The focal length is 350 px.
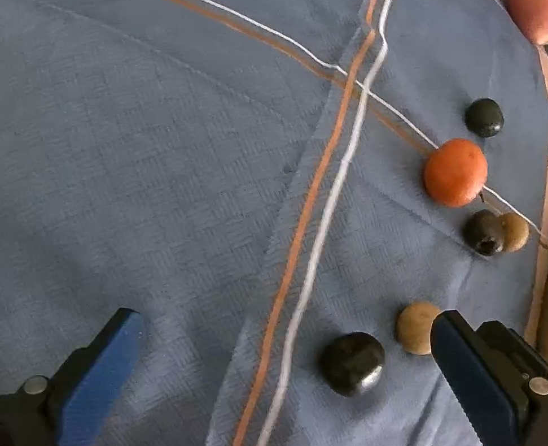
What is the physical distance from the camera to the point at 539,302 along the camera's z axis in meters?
0.203

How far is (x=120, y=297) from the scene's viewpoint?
11.4 centimetres

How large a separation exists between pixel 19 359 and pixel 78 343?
0.088 feet

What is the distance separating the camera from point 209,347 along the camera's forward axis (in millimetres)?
123

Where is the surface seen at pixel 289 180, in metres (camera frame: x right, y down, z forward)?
(0.006, -0.018, 0.141)

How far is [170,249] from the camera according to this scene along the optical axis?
0.401 ft

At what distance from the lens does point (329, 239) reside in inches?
5.70

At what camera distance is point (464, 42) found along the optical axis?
197 mm

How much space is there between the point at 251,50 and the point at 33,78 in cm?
9.6

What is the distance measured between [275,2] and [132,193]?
0.115 metres

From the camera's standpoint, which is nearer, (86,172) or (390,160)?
(86,172)

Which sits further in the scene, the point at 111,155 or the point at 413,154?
the point at 413,154

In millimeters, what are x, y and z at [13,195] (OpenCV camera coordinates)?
(-97, -9, 102)

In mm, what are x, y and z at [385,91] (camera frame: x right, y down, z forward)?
(58, -68, 164)

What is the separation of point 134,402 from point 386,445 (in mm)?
124

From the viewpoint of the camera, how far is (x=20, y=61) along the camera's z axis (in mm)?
104

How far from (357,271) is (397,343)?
0.044 meters

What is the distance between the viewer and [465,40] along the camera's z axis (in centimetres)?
19.8

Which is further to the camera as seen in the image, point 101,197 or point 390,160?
point 390,160

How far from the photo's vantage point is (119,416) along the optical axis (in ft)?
0.351
